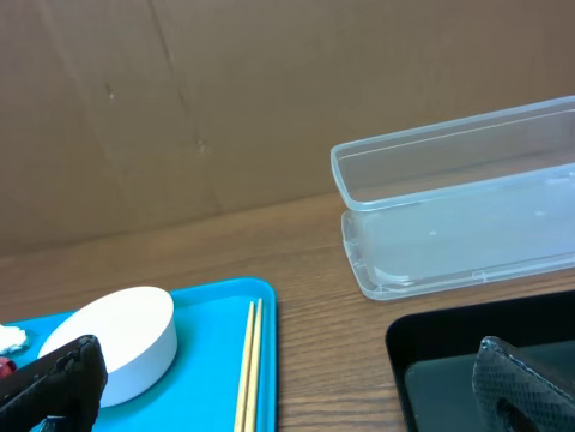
How far apart are the surface at (223, 165) and the surface at (361, 102) in real space, point to point? (in cm) No need to be exact. Reply in plain English. Answer: Looks like 23 centimeters.
Does the surface at (176, 336) sit beyond the 21 centimeters mark from the camera? True or false? Answer: True
Give the depth of the surface at (407, 396) relative to the camera. (in cm) No need to be exact. Reply in plain English. Answer: The camera is 27 centimeters from the surface at (407, 396).
How far away does the surface at (361, 102) sit from the point where this was shot? (in cm) No need to be exact. Reply in plain English. Answer: Depth: 57 centimeters.
Estimate the distance between the camera and the surface at (256, 255). (in cm) No need to be exact. Reply in plain English. Answer: The camera is 51 centimeters from the surface at (256, 255).
So how much further back is the surface at (129, 265) than the surface at (464, 334), then? (in cm) No need to be exact. Reply in plain English. Answer: About 28 centimeters further away.
What depth would a depth sensor at the camera report for the surface at (223, 165)? (in cm) No need to be exact. Reply in plain English. Answer: Its depth is about 61 centimeters.
Estimate the distance that separates the surface at (176, 336) and the surface at (256, 255). (in cm) No need to be exact. Reply in plain English. Answer: Roughly 15 centimeters.
